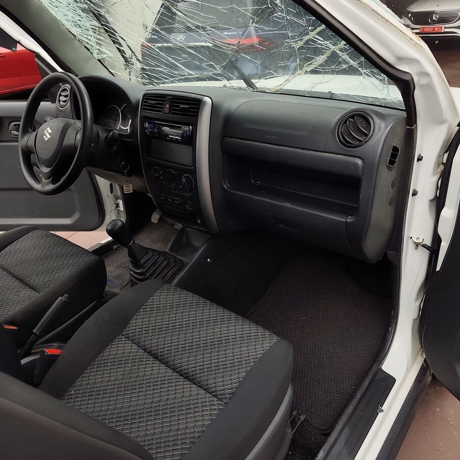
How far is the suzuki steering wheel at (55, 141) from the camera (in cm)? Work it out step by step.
Edges: (55, 72), (54, 195)
Actual size ≈ 37.7 cm
Apparent size = √((55 − 54)² + (195 − 72)²) = 123 px
Focal length ≈ 410 px
Depth = focal length × actual size / apparent size = 410 × 37.7 / 123 = 125.7 cm
